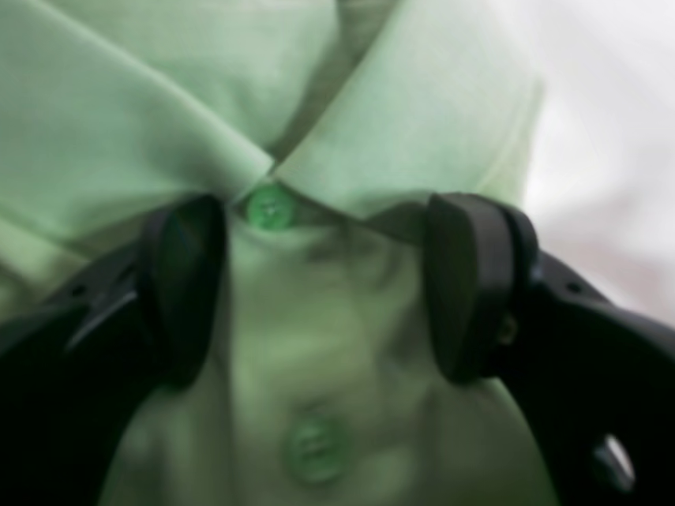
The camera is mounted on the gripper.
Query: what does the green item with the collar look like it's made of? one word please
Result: fabric
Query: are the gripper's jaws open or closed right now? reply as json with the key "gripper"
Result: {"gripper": "open"}
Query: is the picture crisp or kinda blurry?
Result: pretty blurry overall
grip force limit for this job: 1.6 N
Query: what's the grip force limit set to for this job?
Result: 1.6 N
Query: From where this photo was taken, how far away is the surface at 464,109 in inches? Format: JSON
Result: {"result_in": 4.6}
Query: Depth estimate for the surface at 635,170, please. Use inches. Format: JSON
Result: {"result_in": 5.7}
